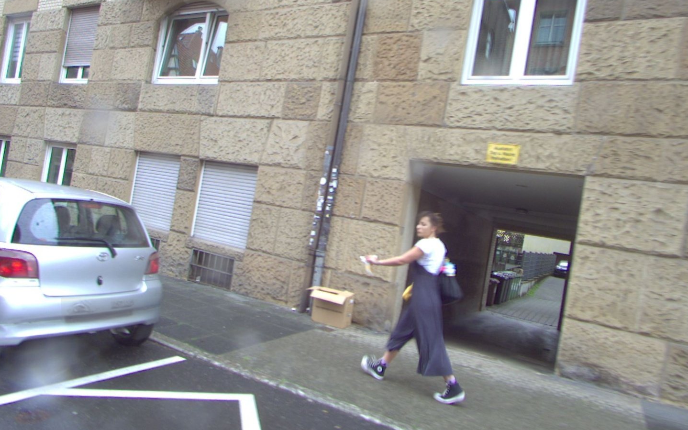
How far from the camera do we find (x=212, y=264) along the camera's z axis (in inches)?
335

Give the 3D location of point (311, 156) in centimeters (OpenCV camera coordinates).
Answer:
(-52, -88, 744)

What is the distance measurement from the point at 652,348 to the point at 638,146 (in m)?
2.13

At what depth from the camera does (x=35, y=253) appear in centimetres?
353

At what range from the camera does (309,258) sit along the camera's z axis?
712cm

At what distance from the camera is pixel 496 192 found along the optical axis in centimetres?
866

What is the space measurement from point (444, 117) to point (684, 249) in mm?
3076

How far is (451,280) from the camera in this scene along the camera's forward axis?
450cm

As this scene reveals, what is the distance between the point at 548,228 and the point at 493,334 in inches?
201

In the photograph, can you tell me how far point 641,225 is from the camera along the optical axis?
5365 mm

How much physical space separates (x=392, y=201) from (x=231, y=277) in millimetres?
3279

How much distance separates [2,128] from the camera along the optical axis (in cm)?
1210

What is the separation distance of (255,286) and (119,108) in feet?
17.0

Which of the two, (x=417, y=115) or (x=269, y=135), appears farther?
(x=269, y=135)

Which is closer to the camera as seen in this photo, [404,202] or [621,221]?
[621,221]

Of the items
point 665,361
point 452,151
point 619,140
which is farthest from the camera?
point 452,151

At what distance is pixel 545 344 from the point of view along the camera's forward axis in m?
10.6

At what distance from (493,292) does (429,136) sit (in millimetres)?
11340

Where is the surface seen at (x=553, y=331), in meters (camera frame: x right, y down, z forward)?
(5.93, 3.17, 13.63)

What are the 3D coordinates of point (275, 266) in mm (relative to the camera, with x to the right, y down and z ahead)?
(-1113, 800, 7561)

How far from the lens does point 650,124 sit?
5392mm

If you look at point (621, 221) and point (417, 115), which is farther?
point (417, 115)

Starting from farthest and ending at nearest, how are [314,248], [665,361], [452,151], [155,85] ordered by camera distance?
[155,85] → [314,248] → [452,151] → [665,361]
